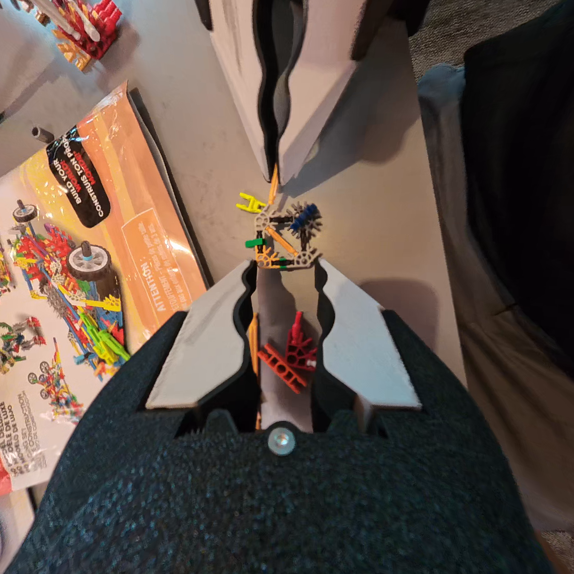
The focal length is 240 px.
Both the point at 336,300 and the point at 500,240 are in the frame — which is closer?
the point at 336,300

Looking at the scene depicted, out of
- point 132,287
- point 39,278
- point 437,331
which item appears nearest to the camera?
point 437,331

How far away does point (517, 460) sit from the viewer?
0.232 meters

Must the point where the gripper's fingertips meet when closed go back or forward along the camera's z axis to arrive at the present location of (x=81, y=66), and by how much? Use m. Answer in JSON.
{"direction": "forward", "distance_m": 0.026}

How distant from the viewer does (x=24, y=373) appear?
208mm

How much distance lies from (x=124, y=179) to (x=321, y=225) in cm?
13.6

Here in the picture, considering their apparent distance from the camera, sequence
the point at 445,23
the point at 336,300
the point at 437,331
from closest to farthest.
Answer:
the point at 336,300 → the point at 437,331 → the point at 445,23

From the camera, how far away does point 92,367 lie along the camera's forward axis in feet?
0.638

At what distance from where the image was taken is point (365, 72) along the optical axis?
0.471ft

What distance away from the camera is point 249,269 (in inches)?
4.72

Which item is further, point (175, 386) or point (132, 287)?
point (132, 287)

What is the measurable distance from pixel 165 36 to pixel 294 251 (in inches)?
6.88

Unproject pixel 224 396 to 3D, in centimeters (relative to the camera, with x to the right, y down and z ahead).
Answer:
(-1.7, 3.0, 6.6)

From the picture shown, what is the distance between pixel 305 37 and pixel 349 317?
0.341 ft

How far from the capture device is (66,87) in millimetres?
184

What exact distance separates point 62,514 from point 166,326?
5.0 centimetres

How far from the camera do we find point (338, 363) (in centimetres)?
7.3

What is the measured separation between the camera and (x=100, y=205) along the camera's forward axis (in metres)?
0.174

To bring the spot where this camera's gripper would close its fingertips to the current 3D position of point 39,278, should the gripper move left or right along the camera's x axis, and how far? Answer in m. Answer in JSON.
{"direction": "left", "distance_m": 0.203}

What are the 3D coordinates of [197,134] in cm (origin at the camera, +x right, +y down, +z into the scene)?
(-6.2, -10.5, 16.7)

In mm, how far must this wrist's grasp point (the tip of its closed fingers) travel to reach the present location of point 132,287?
114

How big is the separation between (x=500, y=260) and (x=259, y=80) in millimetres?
230

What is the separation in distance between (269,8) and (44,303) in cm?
25.2

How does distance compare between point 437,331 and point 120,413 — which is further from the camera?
point 437,331

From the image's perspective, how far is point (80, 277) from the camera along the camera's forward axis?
18.9 centimetres

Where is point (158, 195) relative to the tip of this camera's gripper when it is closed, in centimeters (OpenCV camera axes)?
(-8.6, -4.5, 0.9)

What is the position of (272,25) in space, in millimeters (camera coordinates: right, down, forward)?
(-6, -119, 110)
